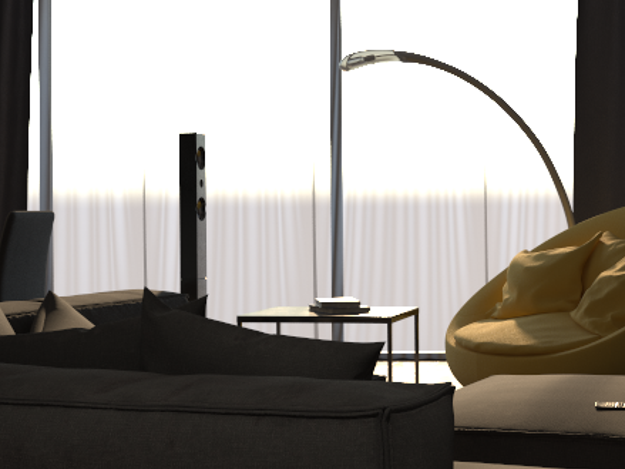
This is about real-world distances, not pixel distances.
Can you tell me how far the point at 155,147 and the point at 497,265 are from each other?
2319 mm

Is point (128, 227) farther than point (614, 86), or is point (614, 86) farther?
point (128, 227)

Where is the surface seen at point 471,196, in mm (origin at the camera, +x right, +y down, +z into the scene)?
(1002, -242, 7863)

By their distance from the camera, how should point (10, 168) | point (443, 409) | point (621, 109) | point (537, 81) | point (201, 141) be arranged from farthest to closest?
point (10, 168)
point (537, 81)
point (621, 109)
point (201, 141)
point (443, 409)

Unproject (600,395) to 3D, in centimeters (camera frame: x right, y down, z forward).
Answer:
(80, 45, 343)

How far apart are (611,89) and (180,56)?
2783 mm

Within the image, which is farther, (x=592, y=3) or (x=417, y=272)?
(x=417, y=272)

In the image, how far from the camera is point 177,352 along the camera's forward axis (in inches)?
91.2

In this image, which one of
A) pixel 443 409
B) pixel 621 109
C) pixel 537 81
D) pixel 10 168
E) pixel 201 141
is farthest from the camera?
pixel 10 168

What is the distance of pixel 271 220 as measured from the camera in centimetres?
814

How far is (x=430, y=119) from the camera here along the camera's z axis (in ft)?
26.1

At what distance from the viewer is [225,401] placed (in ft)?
6.45

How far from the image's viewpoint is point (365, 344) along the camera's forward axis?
2234 millimetres

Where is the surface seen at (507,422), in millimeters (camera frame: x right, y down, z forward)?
(512, 497, 3282)

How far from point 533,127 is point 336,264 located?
1.52 m

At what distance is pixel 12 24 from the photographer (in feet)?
27.1

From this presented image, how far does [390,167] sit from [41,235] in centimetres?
268

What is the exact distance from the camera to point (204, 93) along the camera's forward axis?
8174 mm

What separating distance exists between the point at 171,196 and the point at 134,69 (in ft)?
2.78

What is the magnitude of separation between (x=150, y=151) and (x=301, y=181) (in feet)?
3.25

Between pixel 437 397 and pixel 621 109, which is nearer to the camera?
pixel 437 397

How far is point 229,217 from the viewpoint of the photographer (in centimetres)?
822

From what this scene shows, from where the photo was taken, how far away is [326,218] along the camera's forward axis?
319 inches
